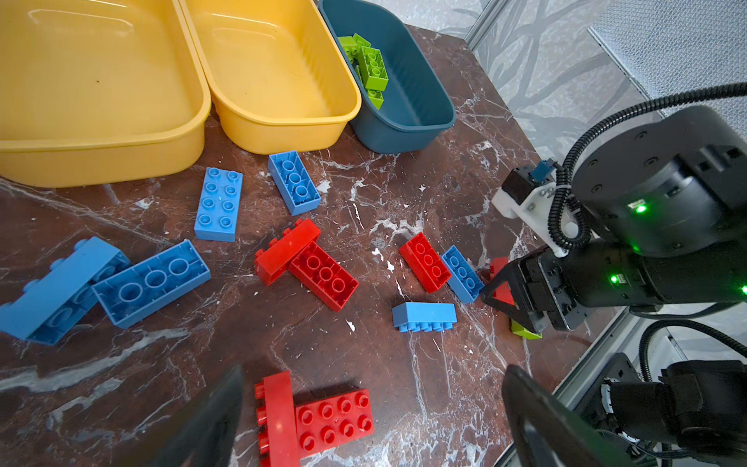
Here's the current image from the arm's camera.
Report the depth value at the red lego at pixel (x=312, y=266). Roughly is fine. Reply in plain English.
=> Maybe 27 centimeters.
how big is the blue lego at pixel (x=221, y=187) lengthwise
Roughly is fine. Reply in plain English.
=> It measures roughly 7 centimeters.
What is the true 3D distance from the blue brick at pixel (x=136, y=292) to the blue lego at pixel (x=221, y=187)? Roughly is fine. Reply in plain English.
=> It comes to 10 centimeters.
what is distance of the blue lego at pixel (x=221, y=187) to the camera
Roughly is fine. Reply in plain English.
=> That's 25 centimeters.
